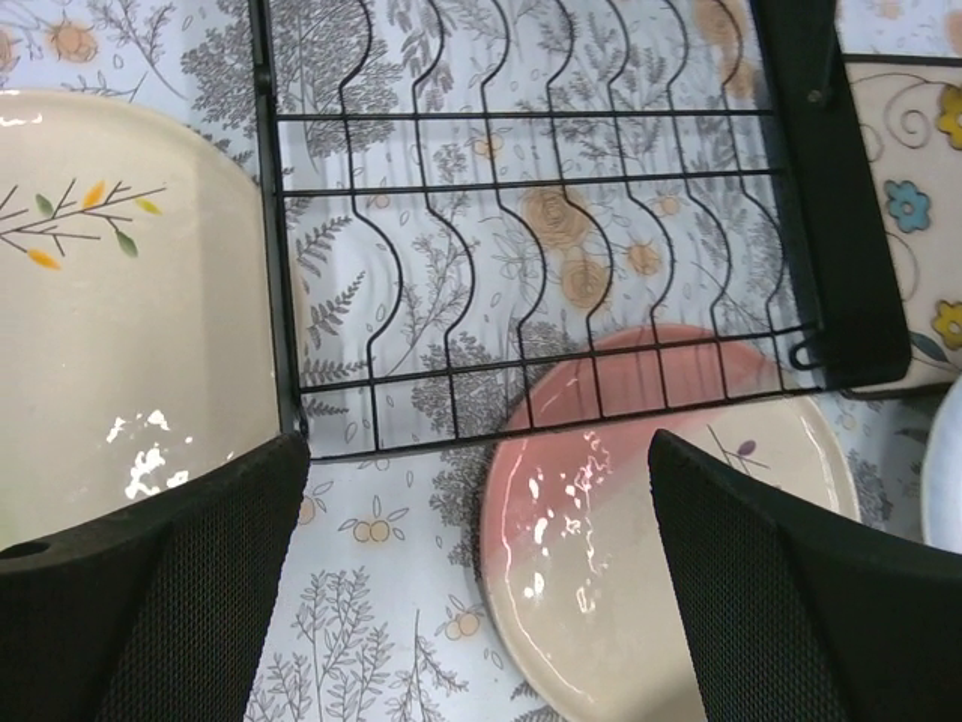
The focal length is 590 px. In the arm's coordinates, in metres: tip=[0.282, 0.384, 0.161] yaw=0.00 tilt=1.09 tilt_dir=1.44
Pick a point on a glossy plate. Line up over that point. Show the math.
Glossy plate: at (934, 485)
Spot straight below the gripper: (410, 465)
Error right in the image ≈ 0.270 m
Error up in the image ≈ -0.010 m
Image right, in the arm's axes = (cos(yaw), sin(yaw)) = (cos(0.00), sin(0.00)) = (1.000, 0.000)
Image up, in the arm's axes = (-sin(yaw), cos(yaw)) = (0.000, 1.000)
Move = error right × image right + error up × image up = 0.270 × (1.000, 0.000) + (-0.010) × (0.000, 1.000) = (0.270, -0.010) m
Goal = tip + move = (0.282, 0.384) + (0.270, -0.010) = (0.552, 0.374) m
Distance to move = √(0.270² + (-0.010)²) = 0.270 m
Lined up already (within 0.02 m)? 0.270 ≥ 0.02, so no
